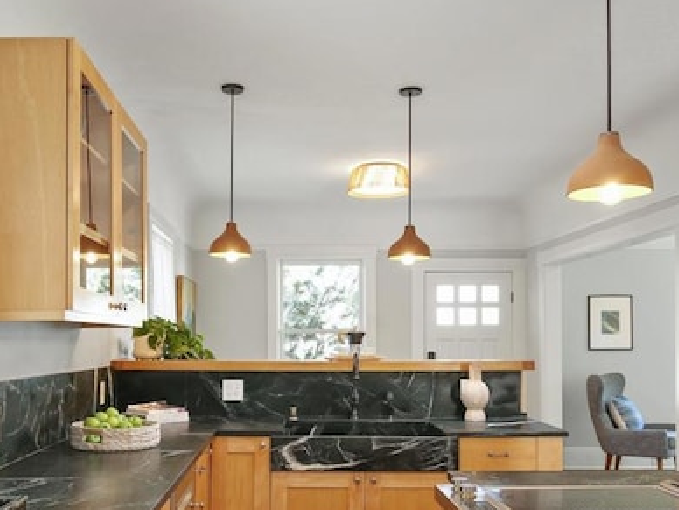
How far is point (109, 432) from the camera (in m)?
2.617
